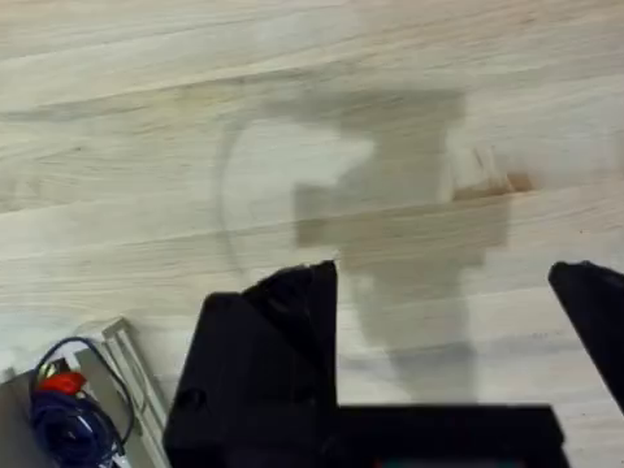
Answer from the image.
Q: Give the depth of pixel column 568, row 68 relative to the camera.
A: 40.4 cm.
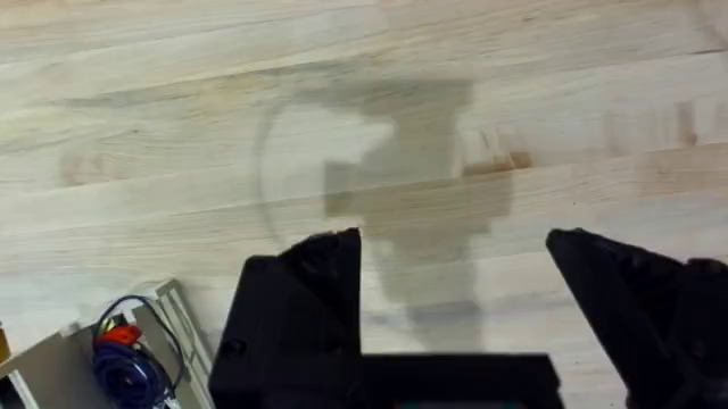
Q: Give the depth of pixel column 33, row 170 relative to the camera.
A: 45.8 cm.
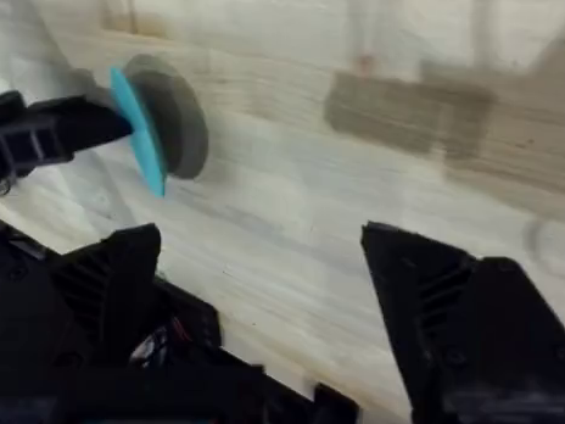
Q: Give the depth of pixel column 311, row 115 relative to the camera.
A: 30.2 cm.
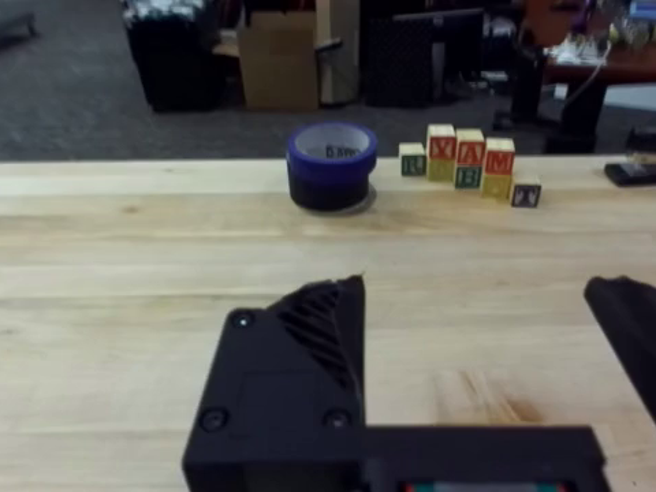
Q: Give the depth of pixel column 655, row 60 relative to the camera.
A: 130.4 cm.
